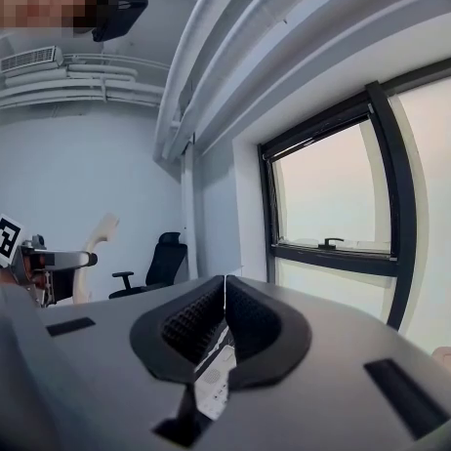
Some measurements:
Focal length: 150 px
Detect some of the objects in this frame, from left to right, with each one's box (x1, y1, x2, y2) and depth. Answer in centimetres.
black office chair: [108, 232, 187, 299], 165.4 cm
white pipe: [182, 144, 198, 280], 157.4 cm

